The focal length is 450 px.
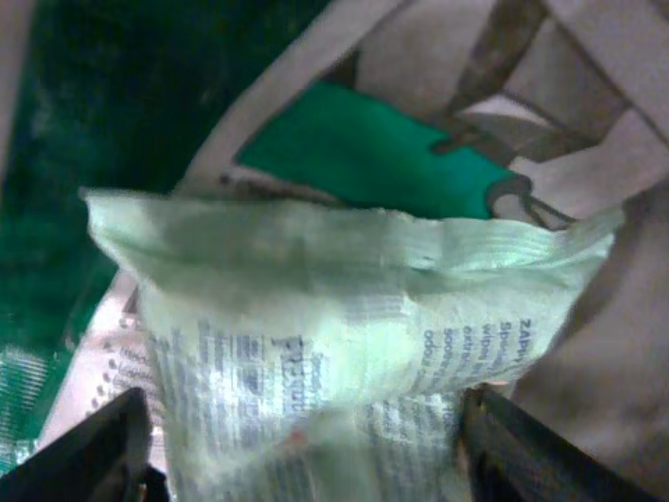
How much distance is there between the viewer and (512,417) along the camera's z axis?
0.082 m

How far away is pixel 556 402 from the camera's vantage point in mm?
122

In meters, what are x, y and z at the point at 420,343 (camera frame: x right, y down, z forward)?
(0.016, 0.018, 0.088)

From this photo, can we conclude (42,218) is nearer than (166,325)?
No

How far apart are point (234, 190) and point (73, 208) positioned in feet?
0.129

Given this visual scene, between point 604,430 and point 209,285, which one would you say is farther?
point 604,430

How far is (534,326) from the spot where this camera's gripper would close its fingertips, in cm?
5.1

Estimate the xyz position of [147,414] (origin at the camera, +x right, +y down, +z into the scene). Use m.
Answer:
(-0.040, 0.035, 0.094)

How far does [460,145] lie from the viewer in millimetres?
97

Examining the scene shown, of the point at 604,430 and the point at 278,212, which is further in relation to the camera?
the point at 604,430

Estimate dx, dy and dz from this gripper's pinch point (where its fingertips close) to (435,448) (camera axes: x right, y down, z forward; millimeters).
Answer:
(27, 7, 0)

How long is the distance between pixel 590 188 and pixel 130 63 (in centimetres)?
10.2

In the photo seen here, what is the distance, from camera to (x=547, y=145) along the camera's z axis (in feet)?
0.320

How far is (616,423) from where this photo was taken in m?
0.125

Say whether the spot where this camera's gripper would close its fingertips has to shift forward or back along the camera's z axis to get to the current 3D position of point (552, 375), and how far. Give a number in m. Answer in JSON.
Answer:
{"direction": "forward", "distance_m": 0.025}

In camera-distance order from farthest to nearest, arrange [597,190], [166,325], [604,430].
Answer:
1. [604,430]
2. [597,190]
3. [166,325]

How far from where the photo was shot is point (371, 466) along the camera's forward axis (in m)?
0.093

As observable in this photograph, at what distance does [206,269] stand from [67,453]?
3.8 cm

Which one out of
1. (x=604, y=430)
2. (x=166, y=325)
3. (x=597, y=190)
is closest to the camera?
(x=166, y=325)

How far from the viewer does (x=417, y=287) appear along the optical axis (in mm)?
92

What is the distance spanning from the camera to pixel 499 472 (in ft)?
0.265

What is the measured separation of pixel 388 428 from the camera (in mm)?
94

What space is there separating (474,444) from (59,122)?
0.365 ft

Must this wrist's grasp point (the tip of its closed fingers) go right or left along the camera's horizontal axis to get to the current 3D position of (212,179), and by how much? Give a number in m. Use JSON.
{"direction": "left", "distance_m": 0.021}

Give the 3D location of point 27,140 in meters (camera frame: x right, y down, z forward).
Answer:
(-0.069, -0.025, 0.097)

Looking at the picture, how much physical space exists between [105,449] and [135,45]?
0.078 metres
